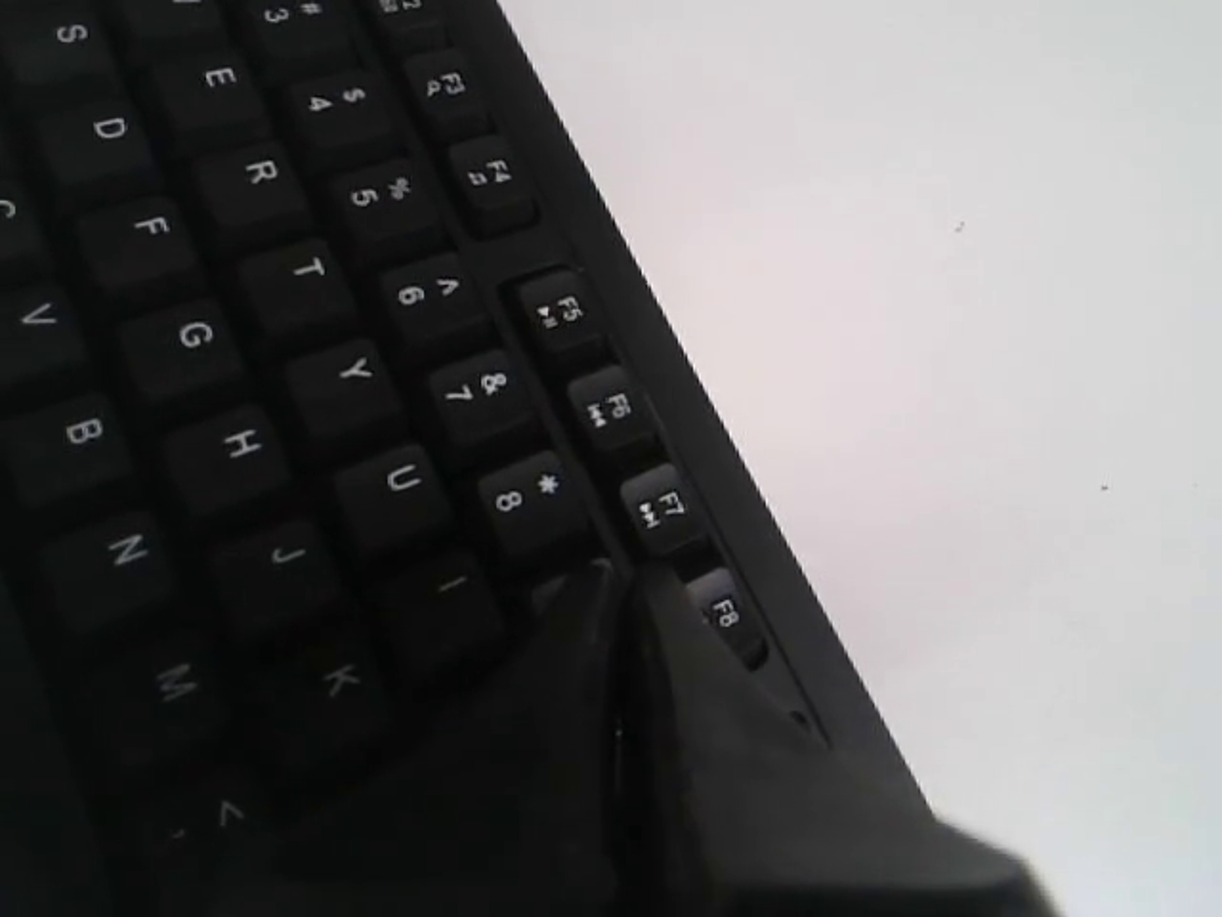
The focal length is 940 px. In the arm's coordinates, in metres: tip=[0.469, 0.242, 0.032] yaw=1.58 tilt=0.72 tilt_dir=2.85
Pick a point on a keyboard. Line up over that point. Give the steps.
Keyboard: at (346, 373)
Going straight down, the gripper lands at: (576, 693)
Gap right in the picture ~ -0.039 m
Gap up in the picture ~ 0.047 m
Picture right, in the arm's axes = (cos(yaw), sin(yaw)) = (cos(1.58), sin(1.58)) = (-0.009, 1.000)
Picture up, in the arm's axes = (-sin(yaw), cos(yaw)) = (-1.000, -0.009)
Move = gap right * picture right + gap up * picture up = -0.039 * (-0.009, 1.000) + 0.047 * (-1.000, -0.009) = (-0.047, -0.039) m
New position = tip + move = (0.469, 0.242) + (-0.047, -0.039) = (0.422, 0.203) m
Distance to move = sqrt((-0.047)**2 + (-0.039)**2) = 0.061 m
Lined up already (within 0.02 m)? 0.061 >= 0.02, so no
